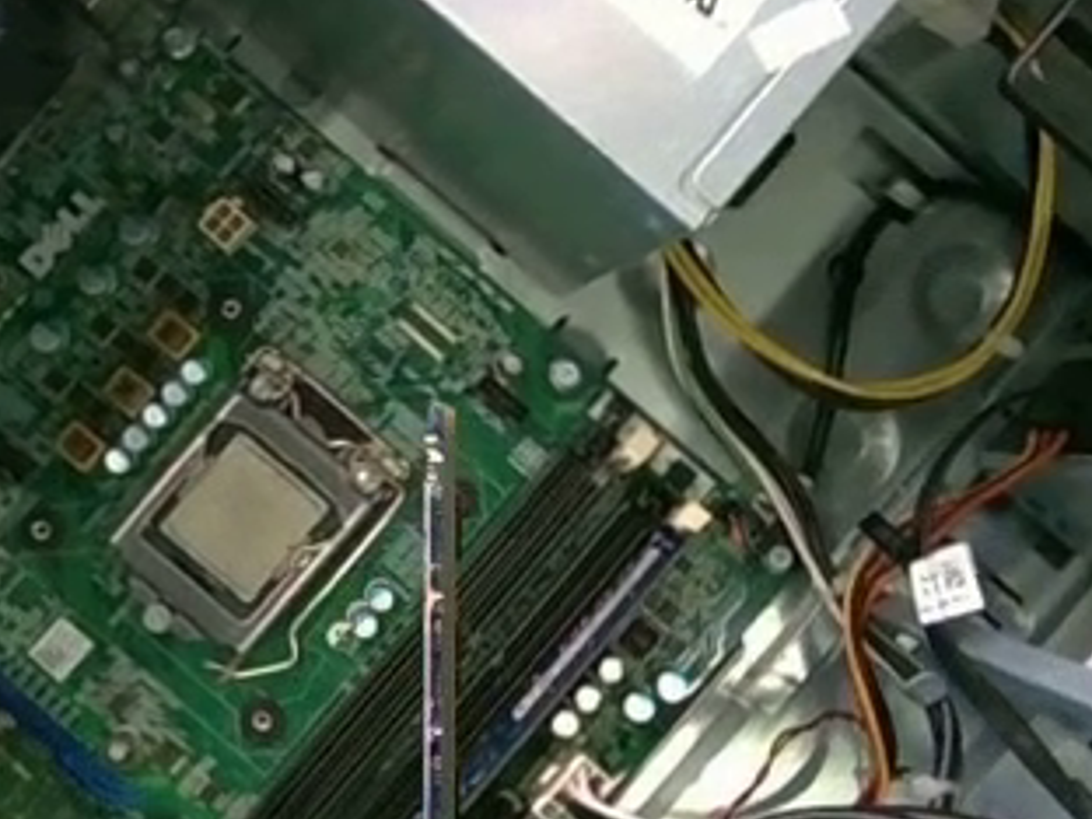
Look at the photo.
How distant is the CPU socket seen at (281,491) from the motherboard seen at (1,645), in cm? approximately 8.2 cm
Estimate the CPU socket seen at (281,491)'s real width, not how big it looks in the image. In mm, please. approximately 66 mm
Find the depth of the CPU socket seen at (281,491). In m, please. approximately 0.351 m
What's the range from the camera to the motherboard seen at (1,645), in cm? approximately 35.5 cm
